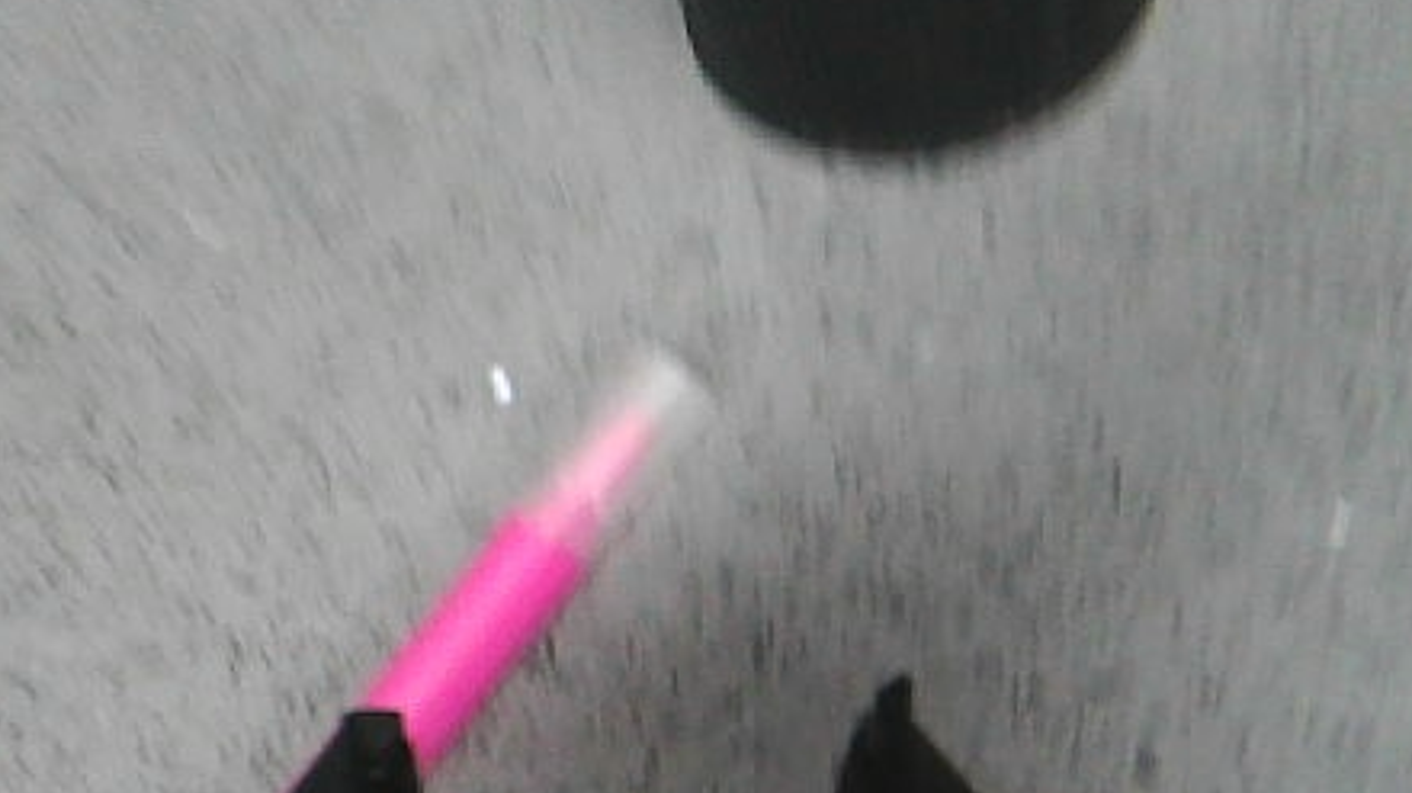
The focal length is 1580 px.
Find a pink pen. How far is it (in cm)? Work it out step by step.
Position in the image: (531, 569)
Endpoints: (501, 528), (578, 590)
Apparent size = sqrt((578 - 501)^2 + (590 - 528)^2) = 99 px
Physical size ≈ 1.6 cm
Depth = focal length * physical size / apparent size = 1580 * 1.6 / 99 = 25.5 cm
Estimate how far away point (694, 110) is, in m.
0.271
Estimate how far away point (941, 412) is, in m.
0.245
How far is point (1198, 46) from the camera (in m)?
0.252
